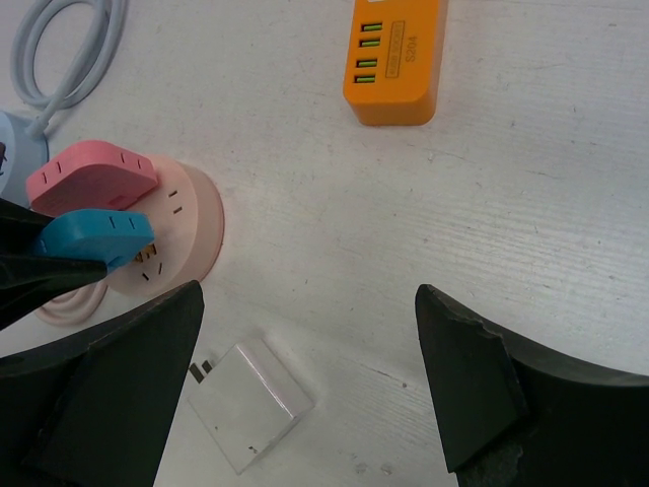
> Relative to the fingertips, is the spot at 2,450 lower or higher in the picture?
The spot at 2,450 is lower in the picture.
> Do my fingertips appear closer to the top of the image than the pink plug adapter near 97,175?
Nope.
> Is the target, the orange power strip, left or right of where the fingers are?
Looks like right.
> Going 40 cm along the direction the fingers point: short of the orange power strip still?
Nope.
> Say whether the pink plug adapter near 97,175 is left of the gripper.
Yep.
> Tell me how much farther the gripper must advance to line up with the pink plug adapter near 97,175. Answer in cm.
10.0 cm in the pointing direction.
